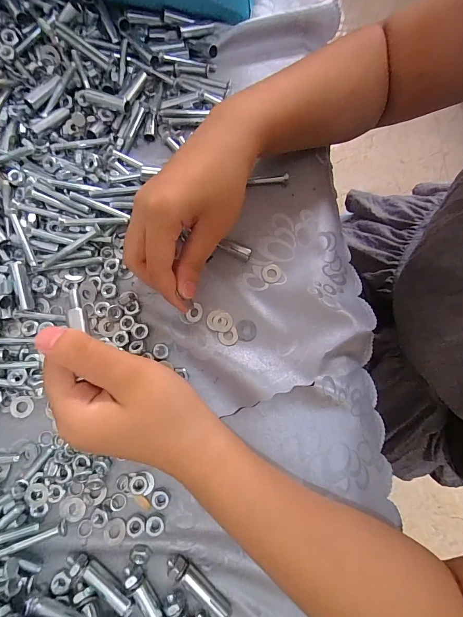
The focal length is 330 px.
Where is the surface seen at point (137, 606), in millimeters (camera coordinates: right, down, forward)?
(-65, 206, 229)

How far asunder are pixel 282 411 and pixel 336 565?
10.0cm

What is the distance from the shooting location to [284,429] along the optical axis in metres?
0.260

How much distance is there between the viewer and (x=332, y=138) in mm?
300

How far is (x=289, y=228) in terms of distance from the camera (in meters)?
0.295

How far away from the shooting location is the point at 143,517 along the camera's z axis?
0.244 m

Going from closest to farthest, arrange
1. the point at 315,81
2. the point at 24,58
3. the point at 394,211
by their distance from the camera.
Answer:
the point at 315,81 → the point at 24,58 → the point at 394,211

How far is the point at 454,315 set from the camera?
0.949ft

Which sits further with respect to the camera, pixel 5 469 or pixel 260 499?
pixel 5 469

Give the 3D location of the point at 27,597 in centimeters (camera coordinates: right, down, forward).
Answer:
(-13.9, 19.8, 22.6)

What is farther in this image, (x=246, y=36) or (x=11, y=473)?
(x=246, y=36)

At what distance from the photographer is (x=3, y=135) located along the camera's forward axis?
29.4 centimetres

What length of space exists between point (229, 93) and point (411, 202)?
0.988 ft

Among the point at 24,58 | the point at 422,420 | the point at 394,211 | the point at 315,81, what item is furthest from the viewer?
the point at 394,211

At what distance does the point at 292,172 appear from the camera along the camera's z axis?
0.304m

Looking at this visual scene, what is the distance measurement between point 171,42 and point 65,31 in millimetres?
97

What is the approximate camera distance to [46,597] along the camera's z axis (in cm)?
22.8

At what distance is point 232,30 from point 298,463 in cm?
40.8

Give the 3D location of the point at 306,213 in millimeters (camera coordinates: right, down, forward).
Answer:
(68, -86, 297)

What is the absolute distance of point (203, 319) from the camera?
276 millimetres

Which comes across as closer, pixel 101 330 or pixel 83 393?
pixel 83 393

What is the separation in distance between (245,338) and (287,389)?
2.10 inches

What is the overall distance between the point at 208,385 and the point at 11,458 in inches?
6.20
